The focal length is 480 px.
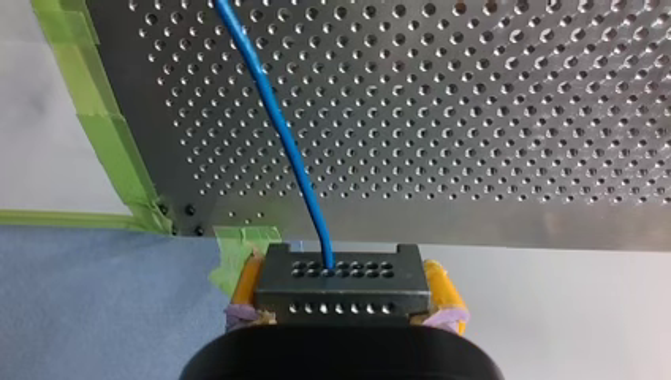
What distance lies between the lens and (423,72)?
0.355 m

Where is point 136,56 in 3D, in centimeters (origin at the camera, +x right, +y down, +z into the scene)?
(-15.7, -11.5, 37.5)

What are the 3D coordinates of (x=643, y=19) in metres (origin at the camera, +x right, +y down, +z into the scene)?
(0.201, -0.120, 0.312)

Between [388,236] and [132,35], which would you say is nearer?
[132,35]

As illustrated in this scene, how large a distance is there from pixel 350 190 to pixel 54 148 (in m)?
0.286

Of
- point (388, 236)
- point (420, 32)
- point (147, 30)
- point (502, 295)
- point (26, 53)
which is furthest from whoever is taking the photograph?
point (502, 295)

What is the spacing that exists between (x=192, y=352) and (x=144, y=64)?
17.54 inches

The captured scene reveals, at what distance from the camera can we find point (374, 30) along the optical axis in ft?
1.109

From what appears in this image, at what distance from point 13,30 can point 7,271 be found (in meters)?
0.375

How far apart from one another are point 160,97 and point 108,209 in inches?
7.05

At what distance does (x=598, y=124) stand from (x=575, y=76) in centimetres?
4.9

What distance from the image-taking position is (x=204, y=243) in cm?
58.7

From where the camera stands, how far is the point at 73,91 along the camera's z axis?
40.4 cm

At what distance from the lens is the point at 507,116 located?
0.373m

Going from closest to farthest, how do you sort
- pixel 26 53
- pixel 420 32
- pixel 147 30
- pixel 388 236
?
pixel 420 32 → pixel 147 30 → pixel 26 53 → pixel 388 236

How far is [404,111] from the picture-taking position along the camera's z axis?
0.381 m

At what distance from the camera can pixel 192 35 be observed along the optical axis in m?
0.356

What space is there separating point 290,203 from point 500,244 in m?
0.213

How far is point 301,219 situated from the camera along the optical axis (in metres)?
0.483

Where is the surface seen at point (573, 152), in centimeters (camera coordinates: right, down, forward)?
(19.4, -4.2, 39.4)

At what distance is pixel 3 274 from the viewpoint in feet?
2.041

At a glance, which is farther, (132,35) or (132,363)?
(132,363)

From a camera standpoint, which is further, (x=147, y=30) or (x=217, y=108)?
(x=217, y=108)
